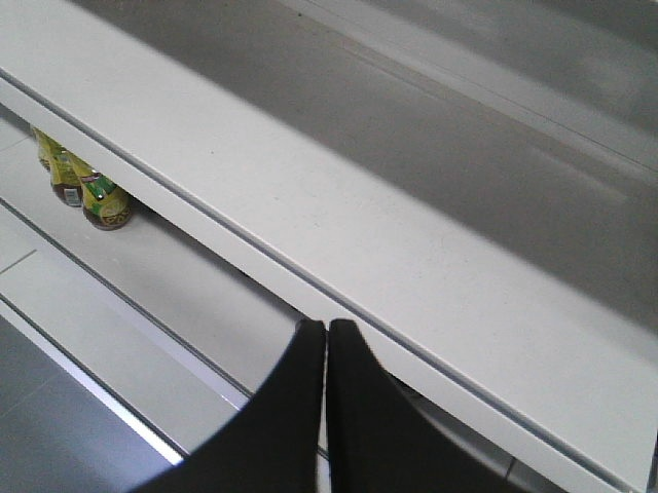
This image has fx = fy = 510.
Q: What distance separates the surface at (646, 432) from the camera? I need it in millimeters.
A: Roughly 360 millimeters.
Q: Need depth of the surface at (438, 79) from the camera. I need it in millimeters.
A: Roughly 601 millimeters.
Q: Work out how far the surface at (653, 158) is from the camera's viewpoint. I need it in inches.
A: Roughly 20.1 inches.
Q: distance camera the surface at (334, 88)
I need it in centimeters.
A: Roughly 58.5 centimeters.
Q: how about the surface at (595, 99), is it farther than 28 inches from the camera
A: No.
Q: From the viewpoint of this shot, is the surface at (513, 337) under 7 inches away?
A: No.
